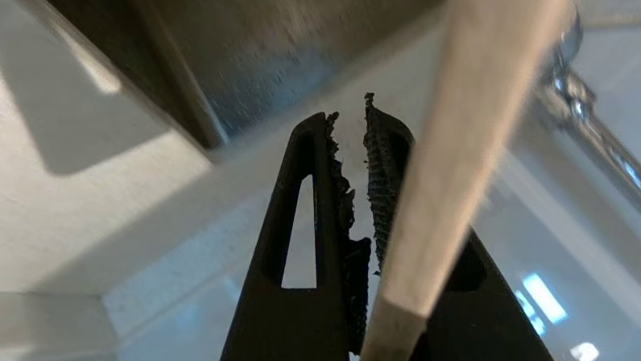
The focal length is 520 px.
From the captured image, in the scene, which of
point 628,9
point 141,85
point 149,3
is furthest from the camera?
point 628,9

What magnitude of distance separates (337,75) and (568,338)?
0.287 metres

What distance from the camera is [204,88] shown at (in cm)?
39.9

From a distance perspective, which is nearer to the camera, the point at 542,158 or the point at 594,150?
the point at 594,150

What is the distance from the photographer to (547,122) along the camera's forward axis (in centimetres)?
41.5

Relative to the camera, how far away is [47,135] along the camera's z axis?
0.229m

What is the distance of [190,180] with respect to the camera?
1.187 ft

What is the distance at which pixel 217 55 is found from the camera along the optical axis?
40.5 centimetres

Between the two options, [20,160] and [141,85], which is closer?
[20,160]

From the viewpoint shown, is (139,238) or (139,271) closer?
(139,238)

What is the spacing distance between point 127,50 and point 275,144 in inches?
5.50

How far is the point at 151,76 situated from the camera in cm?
32.2

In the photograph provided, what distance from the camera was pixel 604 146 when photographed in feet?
1.323

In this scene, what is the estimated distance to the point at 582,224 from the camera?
45.2 cm

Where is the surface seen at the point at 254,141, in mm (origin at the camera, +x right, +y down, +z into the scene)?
(-52, -30, 389)

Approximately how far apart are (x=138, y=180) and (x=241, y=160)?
9.4 cm

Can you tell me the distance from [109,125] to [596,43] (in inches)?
17.31

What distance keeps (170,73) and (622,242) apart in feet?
1.309

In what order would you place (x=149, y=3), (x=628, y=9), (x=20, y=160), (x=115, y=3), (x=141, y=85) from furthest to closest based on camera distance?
(x=628, y=9)
(x=149, y=3)
(x=115, y=3)
(x=141, y=85)
(x=20, y=160)

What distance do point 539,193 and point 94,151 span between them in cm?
36.5

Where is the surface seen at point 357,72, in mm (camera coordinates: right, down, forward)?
(27, -82, 393)

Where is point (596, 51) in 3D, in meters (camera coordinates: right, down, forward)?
(0.254, -0.119, 0.478)

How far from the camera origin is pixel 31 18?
17.2 centimetres
